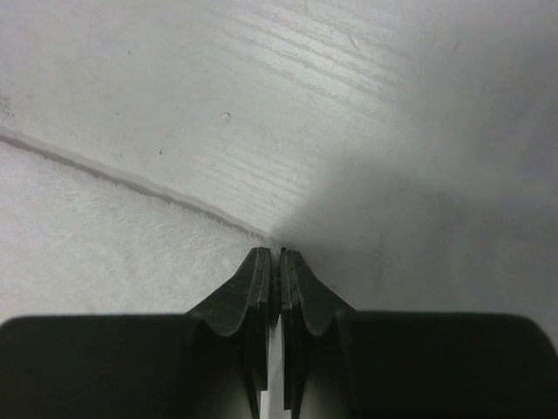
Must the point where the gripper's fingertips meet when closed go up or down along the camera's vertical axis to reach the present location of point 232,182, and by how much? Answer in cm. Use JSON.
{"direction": "up", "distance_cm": 3.0}

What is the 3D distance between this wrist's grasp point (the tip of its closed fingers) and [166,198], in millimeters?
57

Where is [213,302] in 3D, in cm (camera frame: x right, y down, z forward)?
(-1.6, 2.3, 8.4)

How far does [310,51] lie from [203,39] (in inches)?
1.71

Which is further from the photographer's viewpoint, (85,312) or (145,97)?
(85,312)

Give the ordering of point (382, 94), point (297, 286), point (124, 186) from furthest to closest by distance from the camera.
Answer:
point (124, 186) > point (382, 94) > point (297, 286)

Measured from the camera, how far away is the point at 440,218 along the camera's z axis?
0.399 ft

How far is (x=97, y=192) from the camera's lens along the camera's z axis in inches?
7.03

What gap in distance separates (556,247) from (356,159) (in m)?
0.071

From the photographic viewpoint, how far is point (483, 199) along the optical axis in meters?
0.115

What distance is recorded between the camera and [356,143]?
124mm

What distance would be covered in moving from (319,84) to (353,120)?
0.059 feet

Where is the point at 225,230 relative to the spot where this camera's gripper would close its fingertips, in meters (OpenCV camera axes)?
(-0.021, -0.009, 0.007)

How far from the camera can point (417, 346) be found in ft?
0.101

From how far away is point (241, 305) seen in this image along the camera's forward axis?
0.269 ft

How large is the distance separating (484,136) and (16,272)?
0.278 meters

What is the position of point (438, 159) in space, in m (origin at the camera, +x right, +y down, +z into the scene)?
(0.055, -0.017, 0.116)

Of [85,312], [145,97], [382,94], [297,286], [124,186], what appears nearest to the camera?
[297,286]

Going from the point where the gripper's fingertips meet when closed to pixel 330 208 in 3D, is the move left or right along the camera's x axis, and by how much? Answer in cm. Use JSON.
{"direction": "right", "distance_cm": 2.4}

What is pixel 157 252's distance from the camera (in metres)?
0.177

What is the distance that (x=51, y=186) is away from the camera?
0.624 ft

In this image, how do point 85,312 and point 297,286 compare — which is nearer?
point 297,286

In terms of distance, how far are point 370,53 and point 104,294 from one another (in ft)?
0.626

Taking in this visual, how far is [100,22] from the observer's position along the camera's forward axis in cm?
14.6

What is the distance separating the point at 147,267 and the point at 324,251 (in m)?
0.098

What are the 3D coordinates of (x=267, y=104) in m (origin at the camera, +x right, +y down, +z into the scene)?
(-0.004, -0.040, 0.131)

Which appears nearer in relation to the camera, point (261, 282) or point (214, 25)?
point (261, 282)
